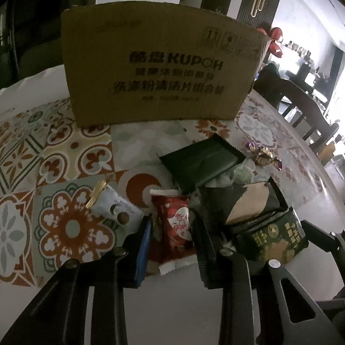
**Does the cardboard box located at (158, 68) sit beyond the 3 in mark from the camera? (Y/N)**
Y

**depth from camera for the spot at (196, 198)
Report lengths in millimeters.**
131 mm

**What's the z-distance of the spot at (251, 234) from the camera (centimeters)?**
12.4 cm

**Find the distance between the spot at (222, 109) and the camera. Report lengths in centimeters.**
21.5 cm

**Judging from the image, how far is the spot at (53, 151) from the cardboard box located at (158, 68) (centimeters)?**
15.0 cm

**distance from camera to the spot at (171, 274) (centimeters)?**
10.6 cm

